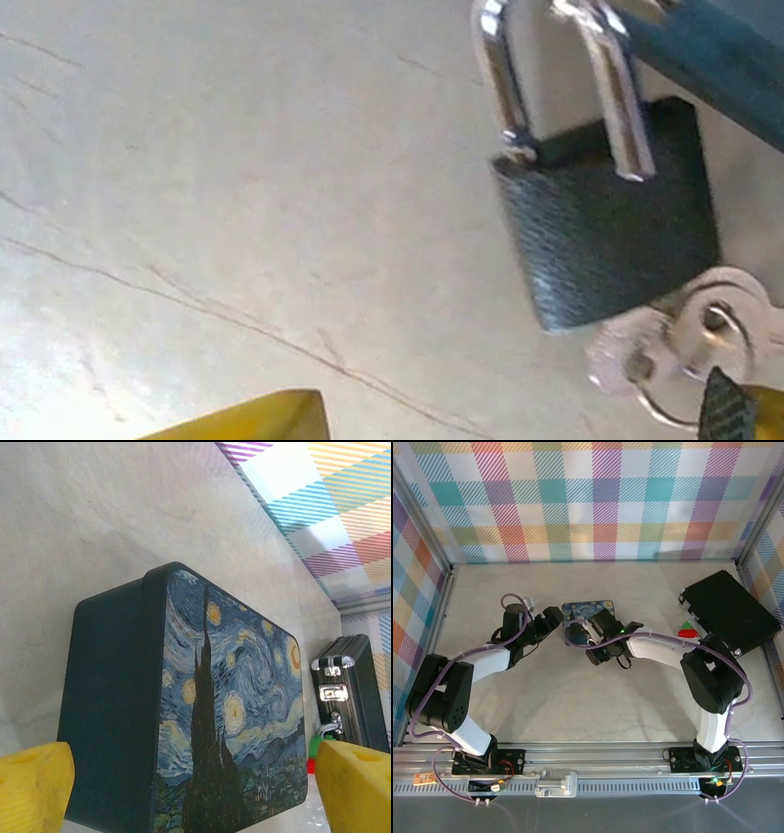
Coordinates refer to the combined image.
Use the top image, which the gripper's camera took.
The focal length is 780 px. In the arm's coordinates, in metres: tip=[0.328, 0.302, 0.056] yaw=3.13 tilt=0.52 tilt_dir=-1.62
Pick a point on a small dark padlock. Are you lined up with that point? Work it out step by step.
Small dark padlock: pixel (606, 225)
Going straight down, the gripper lands at: (512, 357)
Gap right in the image ~ 0.014 m
Gap up in the image ~ 0.023 m
Image right, in the arm's axes = (cos(yaw), sin(yaw)) = (cos(3.13), sin(3.13)) = (-1.000, 0.012)
Image up, in the arm's axes = (-sin(yaw), cos(yaw)) = (-0.012, -1.000)
Move = gap right * image right + gap up * image up = 0.014 * (-1.000, 0.012) + 0.023 * (-0.012, -1.000) = (-0.014, -0.023) m
Goal = tip + move = (0.328, 0.302) + (-0.014, -0.023) = (0.314, 0.279) m
Length of the move = sqrt((-0.014)**2 + (-0.023)**2) = 0.027 m
Lined up (within 0.02 m)? 0.027 >= 0.02, so no
